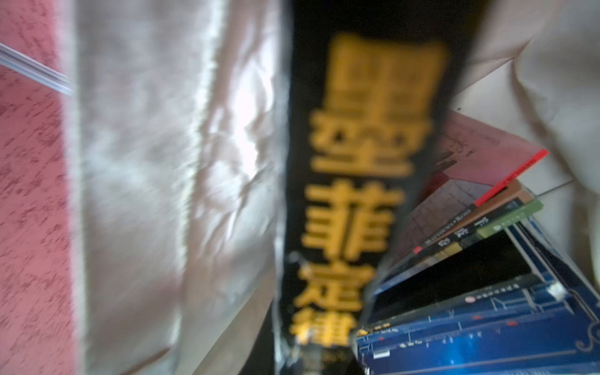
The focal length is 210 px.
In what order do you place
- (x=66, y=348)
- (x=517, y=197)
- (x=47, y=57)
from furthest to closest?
1. (x=47, y=57)
2. (x=66, y=348)
3. (x=517, y=197)

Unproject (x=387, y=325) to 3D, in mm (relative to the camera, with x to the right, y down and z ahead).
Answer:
(91, 131, 209)

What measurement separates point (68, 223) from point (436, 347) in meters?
0.75

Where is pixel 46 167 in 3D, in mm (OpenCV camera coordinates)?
(-622, -38, 522)

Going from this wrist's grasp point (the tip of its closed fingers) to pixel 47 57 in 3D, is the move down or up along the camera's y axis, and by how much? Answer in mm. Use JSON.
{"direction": "up", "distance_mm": 353}

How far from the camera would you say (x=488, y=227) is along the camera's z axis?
15.4cm

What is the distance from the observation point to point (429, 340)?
7.67 inches

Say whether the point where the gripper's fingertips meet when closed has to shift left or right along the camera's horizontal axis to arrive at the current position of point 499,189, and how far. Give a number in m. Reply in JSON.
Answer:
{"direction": "right", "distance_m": 0.140}

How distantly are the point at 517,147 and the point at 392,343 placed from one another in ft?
0.66

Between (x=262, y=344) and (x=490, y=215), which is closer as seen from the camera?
(x=262, y=344)

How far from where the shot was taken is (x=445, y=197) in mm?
172

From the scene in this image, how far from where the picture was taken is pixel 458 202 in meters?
0.16

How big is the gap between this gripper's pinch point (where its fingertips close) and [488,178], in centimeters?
15.9

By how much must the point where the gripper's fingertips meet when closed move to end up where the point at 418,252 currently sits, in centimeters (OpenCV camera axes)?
(10.2, 0.3, 8.1)

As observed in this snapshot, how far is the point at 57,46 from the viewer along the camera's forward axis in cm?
51.3

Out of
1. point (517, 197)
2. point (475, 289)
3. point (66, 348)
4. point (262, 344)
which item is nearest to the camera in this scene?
point (262, 344)

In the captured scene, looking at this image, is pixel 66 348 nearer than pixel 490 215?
No

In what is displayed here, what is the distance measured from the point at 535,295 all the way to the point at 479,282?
29 mm

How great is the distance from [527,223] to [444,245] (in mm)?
64

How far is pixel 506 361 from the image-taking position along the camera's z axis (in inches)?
6.01

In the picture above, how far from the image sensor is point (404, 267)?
0.19 metres

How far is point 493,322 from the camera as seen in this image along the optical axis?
16.2cm

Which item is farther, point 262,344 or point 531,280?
point 531,280

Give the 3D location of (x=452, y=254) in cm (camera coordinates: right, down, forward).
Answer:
(13.4, 5.6, 18.0)

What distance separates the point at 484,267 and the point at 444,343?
77mm

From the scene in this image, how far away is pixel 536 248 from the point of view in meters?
0.15

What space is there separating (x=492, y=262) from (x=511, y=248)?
15mm
